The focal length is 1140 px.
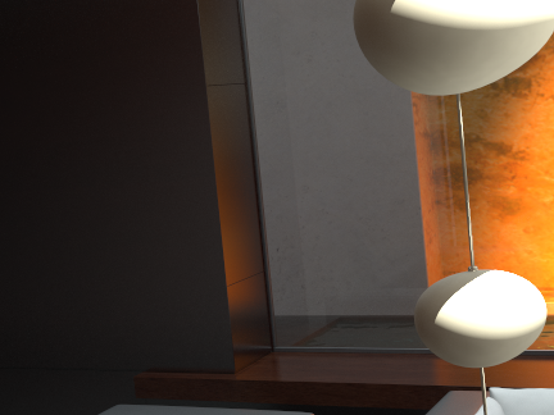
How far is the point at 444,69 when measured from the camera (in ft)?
2.22

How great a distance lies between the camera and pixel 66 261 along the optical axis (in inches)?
228

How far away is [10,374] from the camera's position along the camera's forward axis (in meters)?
6.03

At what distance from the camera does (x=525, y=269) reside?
5374 millimetres

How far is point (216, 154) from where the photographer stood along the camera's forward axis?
214 inches

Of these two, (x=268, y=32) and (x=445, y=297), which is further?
(x=268, y=32)

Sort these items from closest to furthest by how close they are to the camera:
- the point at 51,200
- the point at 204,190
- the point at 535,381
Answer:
the point at 535,381
the point at 204,190
the point at 51,200

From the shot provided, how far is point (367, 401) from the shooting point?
513cm

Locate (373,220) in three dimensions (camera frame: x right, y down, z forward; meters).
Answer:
(0.46, 0.06, 5.63)

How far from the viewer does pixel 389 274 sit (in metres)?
5.63

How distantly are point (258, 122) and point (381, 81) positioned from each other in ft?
2.20

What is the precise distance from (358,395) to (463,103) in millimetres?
1426

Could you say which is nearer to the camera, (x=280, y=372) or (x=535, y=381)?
(x=535, y=381)

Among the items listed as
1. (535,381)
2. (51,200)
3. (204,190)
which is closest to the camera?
(535,381)

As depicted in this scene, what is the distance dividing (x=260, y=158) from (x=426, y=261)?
97 centimetres

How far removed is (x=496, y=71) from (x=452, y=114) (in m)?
4.78

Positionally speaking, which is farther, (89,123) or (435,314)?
(89,123)

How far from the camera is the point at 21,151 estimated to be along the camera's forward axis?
582 cm

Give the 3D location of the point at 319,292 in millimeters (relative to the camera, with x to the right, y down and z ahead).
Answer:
(210, 427, 5781)

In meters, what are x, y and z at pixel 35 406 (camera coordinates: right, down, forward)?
(-1.29, 1.07, 5.99)

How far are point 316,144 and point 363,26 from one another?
500cm

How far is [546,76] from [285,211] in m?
1.41

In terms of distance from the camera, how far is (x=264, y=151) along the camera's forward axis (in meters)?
5.80
